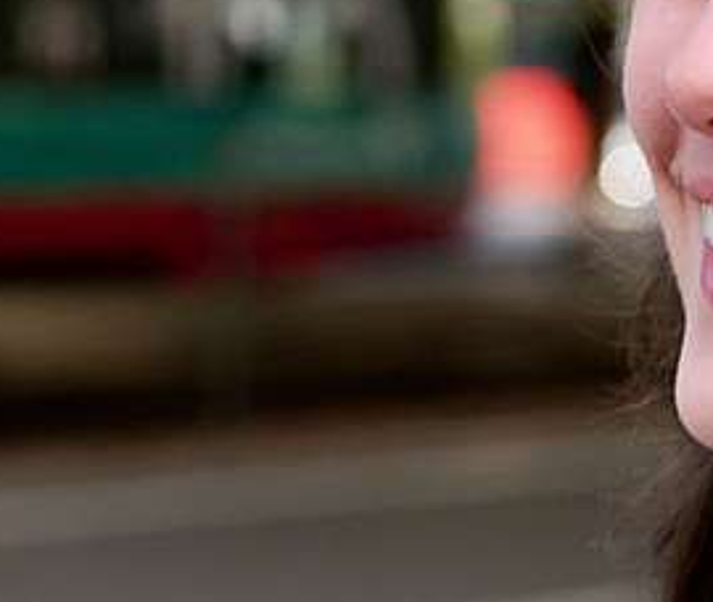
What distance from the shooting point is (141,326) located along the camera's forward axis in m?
17.1

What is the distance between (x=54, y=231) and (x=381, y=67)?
2538 millimetres

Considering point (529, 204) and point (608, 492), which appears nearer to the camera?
point (608, 492)

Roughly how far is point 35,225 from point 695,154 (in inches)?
520

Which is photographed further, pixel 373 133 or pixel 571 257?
pixel 571 257

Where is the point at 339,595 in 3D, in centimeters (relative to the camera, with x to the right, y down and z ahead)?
(-5, 92, 871)

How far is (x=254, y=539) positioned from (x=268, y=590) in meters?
0.88

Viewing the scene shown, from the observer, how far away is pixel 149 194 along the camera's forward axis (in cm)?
1481

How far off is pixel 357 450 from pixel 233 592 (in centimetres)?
324

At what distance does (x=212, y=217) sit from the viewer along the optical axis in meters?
15.0

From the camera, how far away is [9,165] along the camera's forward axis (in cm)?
1436

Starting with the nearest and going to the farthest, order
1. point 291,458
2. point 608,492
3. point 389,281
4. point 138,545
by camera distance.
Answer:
point 608,492
point 138,545
point 291,458
point 389,281

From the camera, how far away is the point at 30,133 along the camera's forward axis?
47.4 ft

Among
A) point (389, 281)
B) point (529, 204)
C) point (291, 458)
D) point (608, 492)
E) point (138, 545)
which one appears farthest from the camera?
point (529, 204)

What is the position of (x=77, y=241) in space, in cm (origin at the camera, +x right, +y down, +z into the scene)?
(-145, -31, 1457)

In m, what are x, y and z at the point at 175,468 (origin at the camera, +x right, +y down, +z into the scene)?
(-0.73, 0.67, 11.26)

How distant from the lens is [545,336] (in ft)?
57.8

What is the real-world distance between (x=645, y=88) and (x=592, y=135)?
2085 cm

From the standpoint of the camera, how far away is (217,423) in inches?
510

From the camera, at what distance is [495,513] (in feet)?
34.1

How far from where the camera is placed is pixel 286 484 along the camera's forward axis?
10.9 m

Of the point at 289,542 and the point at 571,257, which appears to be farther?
the point at 571,257

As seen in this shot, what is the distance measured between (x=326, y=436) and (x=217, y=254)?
2.81 m
